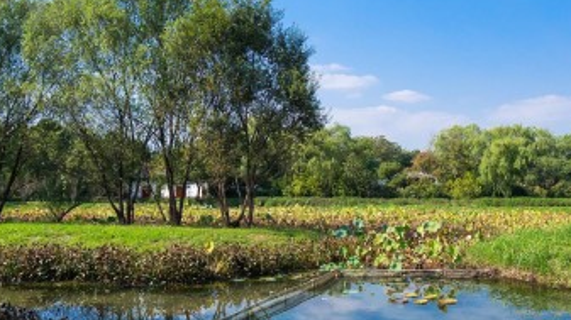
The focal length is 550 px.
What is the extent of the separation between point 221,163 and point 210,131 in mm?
1242

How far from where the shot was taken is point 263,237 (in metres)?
17.1

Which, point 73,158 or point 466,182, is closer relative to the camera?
point 73,158

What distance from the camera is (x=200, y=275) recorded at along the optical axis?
13040 mm

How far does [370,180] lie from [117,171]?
3533 centimetres

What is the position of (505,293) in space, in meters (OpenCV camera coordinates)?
(4.59, 2.79, 10.85)

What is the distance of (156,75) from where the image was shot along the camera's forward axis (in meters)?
21.8

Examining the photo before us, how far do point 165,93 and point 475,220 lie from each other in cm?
1314

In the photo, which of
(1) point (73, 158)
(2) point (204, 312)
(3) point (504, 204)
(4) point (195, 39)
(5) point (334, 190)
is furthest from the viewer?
(5) point (334, 190)

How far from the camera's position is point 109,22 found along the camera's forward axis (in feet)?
71.9

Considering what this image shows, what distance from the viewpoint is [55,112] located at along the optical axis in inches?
937

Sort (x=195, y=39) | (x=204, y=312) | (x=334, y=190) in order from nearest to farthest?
(x=204, y=312) < (x=195, y=39) < (x=334, y=190)

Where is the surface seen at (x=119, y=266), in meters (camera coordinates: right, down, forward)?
(-3.77, 2.49, 13.07)

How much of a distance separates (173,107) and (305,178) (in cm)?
2899

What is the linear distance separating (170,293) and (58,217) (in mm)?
18183

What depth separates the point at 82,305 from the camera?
10.8 meters

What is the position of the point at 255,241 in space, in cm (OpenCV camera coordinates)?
(-88, 246, 1659)

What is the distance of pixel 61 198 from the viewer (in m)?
27.9

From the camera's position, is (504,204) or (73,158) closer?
(73,158)

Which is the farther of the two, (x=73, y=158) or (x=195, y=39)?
(x=73, y=158)

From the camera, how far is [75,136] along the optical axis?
2368 cm

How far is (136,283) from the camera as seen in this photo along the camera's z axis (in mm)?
12810

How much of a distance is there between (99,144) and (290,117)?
25.8 ft
